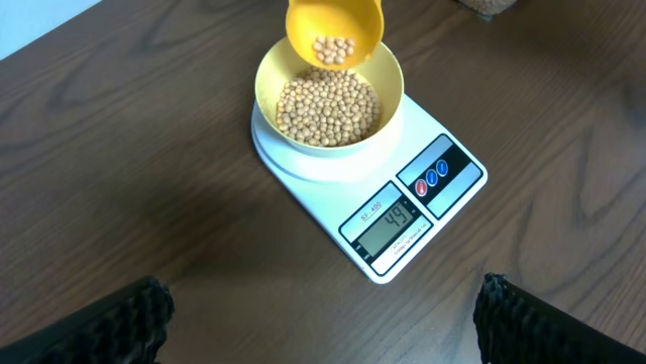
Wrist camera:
In camera coordinates, the point at [356, 97] has a depth of thirty centimetres.
The estimated depth of the point at [124, 202] from the camera is thirty-one centimetres.
From the camera's viewpoint, the farther of the point at [57, 130] and the point at [440, 334] is the point at [57, 130].
The camera is separated from the point at [164, 92] by thirty-six centimetres.
Relative to the camera, the point at [211, 343] sits at a depth of twenty-seven centimetres.
The camera is separated from the point at [251, 246] by thirty centimetres.
